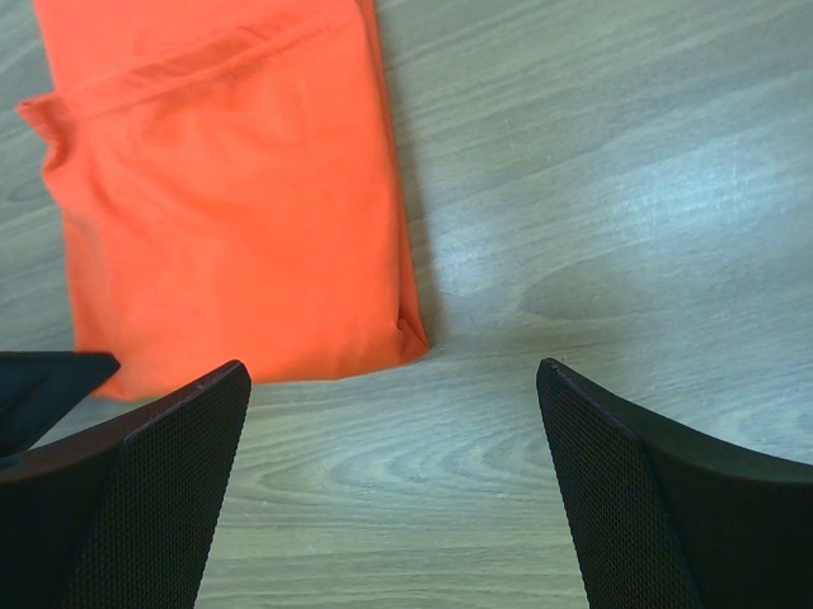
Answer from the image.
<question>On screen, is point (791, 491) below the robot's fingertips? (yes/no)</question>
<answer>Yes.</answer>
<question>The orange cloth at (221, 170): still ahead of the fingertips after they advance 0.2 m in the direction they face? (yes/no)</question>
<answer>No.</answer>
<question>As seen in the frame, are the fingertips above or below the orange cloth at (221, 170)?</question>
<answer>Below.</answer>
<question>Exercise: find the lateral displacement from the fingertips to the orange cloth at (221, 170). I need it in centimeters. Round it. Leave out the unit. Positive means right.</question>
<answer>-9</answer>
